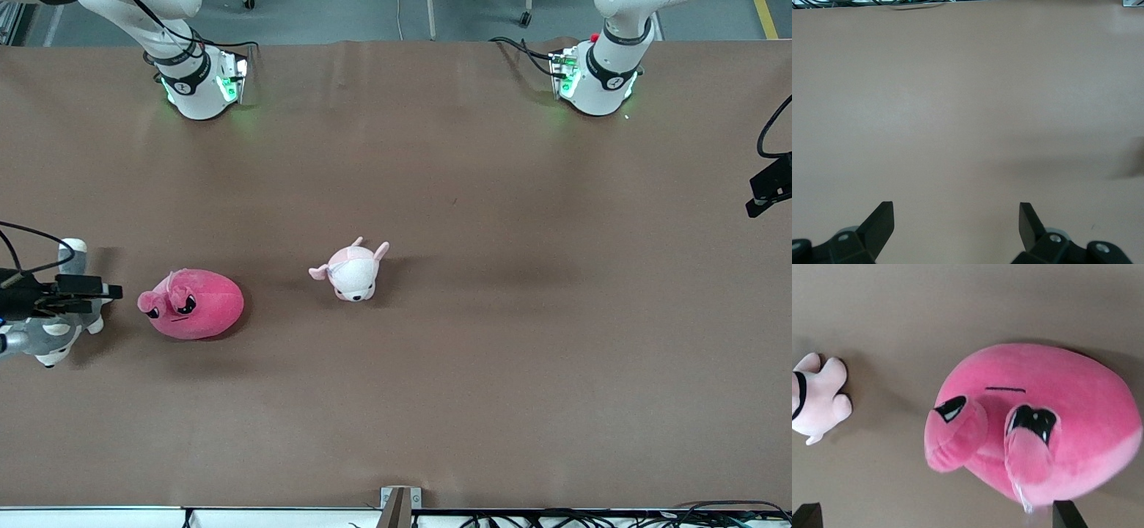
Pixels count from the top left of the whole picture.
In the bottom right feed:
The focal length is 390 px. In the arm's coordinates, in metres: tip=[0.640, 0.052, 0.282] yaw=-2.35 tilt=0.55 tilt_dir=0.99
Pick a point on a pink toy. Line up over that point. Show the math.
Pink toy: pixel (1042, 425)
Spot straight below the gripper: (1030, 428)
Gap right in the image ~ 0.006 m
Gap up in the image ~ 0.000 m
Image right, in the arm's axes = (cos(yaw), sin(yaw)) = (cos(-2.35), sin(-2.35)) = (-0.703, -0.711)
Image up, in the arm's axes = (-sin(yaw), cos(yaw)) = (0.711, -0.703)
Move = gap right * image right + gap up * image up = 0.006 * (-0.703, -0.711) + 0.000 * (0.711, -0.703) = (-0.004, -0.004) m
New position = tip + move = (0.640, 0.052) + (-0.004, -0.004) = (0.636, 0.048) m
Length of the move = sqrt((-0.004)**2 + (-0.004)**2) = 0.006 m
Lined up before moving (within 0.02 m)? 0.006 < 0.02, so yes
